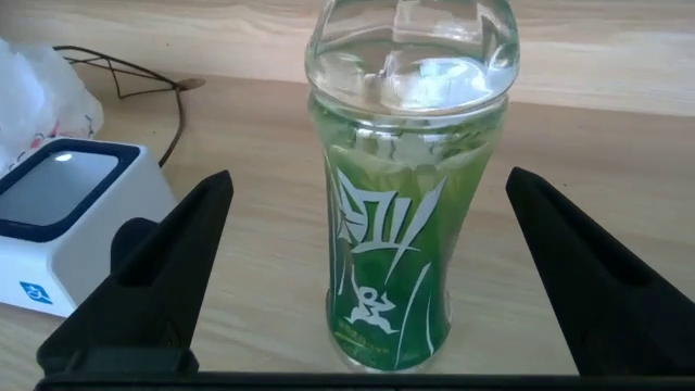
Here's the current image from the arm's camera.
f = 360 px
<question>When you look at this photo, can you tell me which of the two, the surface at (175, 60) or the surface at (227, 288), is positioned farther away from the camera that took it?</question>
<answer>The surface at (175, 60).</answer>
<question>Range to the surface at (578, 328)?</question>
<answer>0.08m.</answer>
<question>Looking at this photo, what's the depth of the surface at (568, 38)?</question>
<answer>0.36m.</answer>
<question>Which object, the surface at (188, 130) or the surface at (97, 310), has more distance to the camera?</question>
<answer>The surface at (188, 130).</answer>
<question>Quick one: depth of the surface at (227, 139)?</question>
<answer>0.40m.</answer>
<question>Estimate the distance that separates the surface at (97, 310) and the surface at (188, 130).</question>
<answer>0.39m.</answer>
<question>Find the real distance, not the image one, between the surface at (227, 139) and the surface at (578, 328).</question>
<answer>0.38m.</answer>
